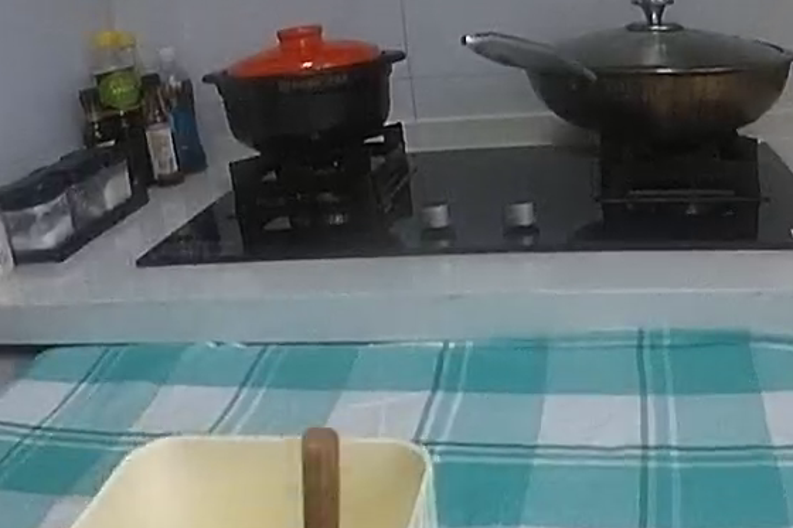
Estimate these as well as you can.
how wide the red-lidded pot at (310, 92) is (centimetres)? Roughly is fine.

approximately 20 centimetres

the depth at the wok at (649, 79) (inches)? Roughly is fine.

approximately 30 inches

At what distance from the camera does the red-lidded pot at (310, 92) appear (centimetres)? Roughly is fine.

approximately 94 centimetres

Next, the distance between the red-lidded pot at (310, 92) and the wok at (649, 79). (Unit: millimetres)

approximately 372 millimetres

